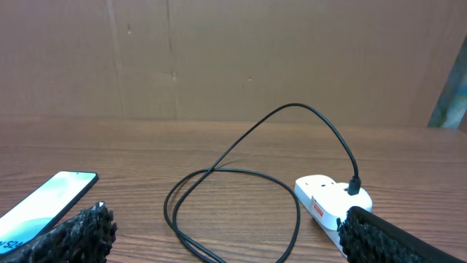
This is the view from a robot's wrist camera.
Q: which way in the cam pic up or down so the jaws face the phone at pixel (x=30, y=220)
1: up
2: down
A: 2
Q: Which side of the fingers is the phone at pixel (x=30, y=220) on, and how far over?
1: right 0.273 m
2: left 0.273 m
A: 2
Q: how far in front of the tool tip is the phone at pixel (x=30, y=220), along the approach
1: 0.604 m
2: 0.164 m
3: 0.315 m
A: 2
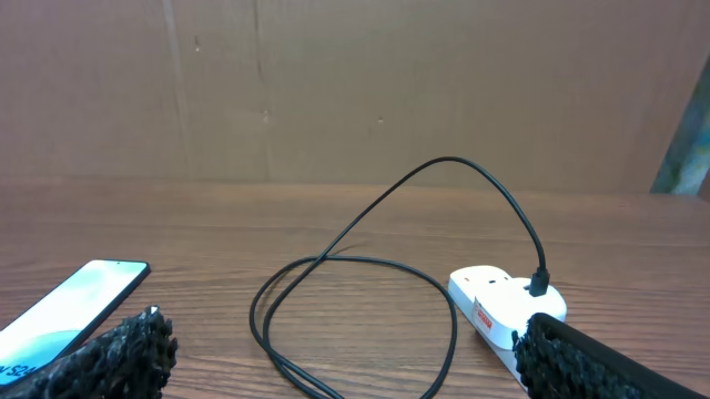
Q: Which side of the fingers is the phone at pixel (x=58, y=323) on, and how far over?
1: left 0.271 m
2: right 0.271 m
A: 1
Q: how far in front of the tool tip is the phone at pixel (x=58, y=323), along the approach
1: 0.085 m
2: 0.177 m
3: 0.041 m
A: 2
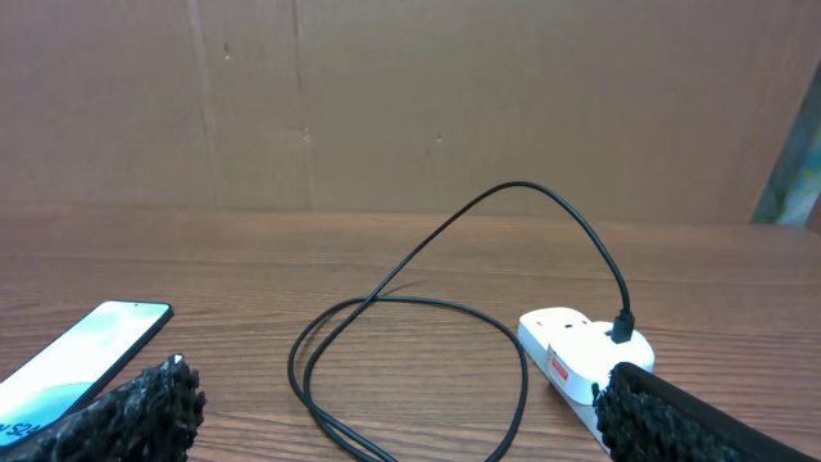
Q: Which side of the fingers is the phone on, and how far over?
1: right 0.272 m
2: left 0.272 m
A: 2
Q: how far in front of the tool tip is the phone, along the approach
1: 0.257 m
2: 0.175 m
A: 2
